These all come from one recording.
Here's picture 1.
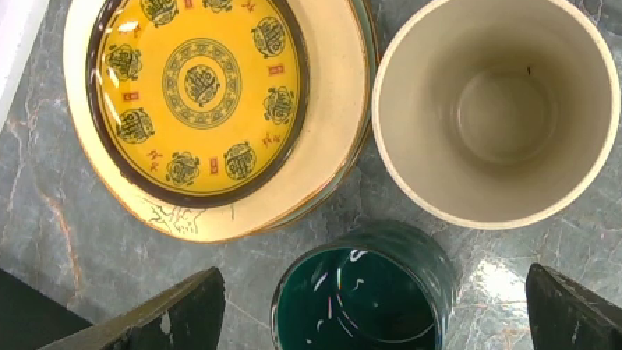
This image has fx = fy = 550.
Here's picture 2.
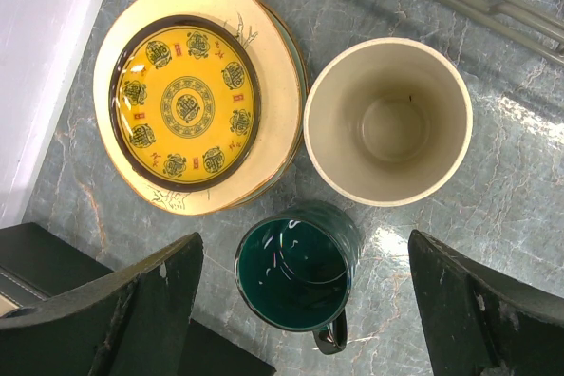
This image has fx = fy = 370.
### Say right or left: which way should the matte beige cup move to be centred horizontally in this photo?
left

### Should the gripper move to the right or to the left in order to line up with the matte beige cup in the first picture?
right

